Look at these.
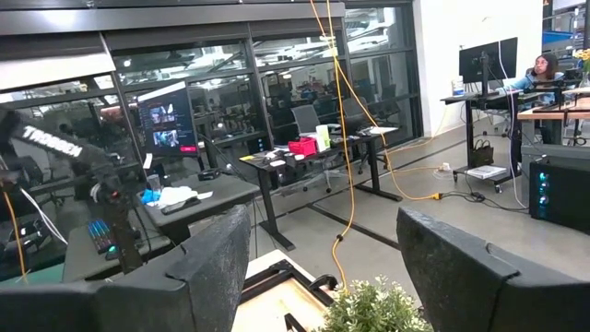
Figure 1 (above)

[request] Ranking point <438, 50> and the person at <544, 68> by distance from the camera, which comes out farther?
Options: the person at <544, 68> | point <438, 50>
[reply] point <438, 50>
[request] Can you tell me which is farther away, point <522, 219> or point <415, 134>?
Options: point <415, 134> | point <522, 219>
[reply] point <415, 134>
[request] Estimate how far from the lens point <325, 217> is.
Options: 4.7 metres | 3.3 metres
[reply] 3.3 metres
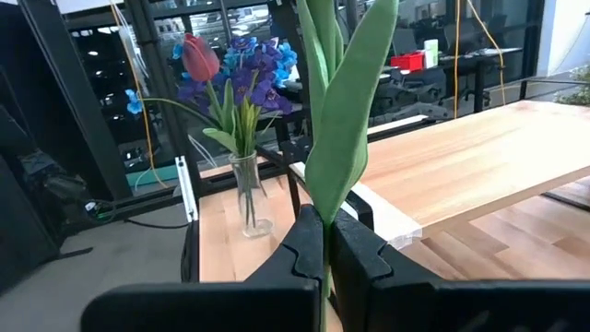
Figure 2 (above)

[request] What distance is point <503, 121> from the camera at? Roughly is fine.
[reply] 0.4 metres
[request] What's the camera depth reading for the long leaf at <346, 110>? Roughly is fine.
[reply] 0.1 metres
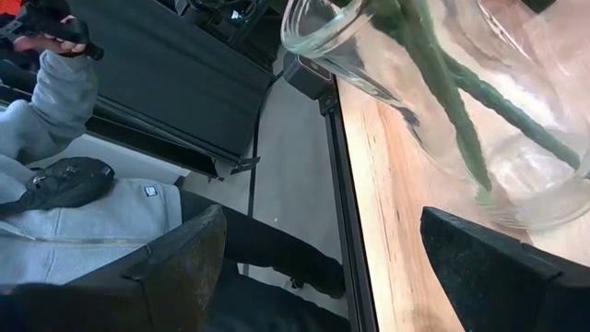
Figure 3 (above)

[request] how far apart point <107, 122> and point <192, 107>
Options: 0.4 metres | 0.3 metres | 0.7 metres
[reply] 0.7 metres
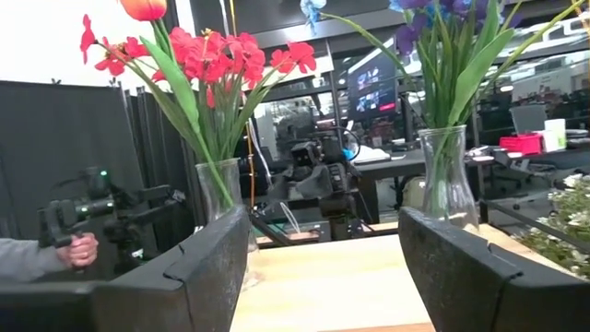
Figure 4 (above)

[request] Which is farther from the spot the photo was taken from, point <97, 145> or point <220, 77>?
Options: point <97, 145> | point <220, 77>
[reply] point <97, 145>
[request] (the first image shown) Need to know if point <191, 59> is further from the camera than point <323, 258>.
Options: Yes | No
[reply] Yes
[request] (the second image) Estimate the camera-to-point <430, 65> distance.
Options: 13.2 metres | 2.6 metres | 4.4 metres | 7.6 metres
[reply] 2.6 metres
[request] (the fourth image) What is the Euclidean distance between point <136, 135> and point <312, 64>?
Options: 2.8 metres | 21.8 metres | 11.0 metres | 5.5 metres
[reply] 2.8 metres
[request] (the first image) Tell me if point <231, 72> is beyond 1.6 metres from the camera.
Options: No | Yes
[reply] Yes
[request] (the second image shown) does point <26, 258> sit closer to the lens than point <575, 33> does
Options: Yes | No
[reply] Yes
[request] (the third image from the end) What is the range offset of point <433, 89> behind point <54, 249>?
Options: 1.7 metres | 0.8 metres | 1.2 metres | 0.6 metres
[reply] 1.7 metres
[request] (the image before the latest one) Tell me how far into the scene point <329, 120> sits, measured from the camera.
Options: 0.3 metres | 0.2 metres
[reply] 0.3 metres
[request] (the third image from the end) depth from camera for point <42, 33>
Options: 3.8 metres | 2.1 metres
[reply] 2.1 metres
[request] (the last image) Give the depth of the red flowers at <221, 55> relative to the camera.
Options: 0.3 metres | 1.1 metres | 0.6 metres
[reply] 0.3 metres
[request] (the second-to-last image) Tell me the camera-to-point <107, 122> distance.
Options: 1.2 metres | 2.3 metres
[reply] 2.3 metres
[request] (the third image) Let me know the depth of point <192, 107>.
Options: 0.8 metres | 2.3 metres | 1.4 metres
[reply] 2.3 metres
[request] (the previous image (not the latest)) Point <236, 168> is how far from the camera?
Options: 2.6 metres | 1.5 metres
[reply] 2.6 metres
